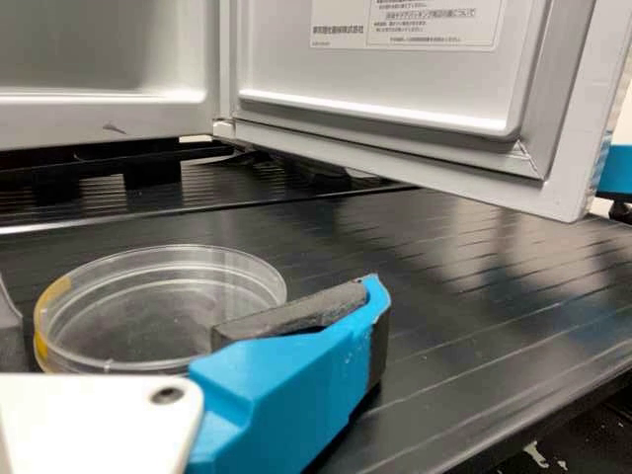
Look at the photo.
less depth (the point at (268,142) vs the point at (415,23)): The point at (415,23)
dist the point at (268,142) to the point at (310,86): 0.083 m
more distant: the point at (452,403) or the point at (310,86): The point at (310,86)
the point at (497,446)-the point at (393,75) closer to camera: The point at (497,446)
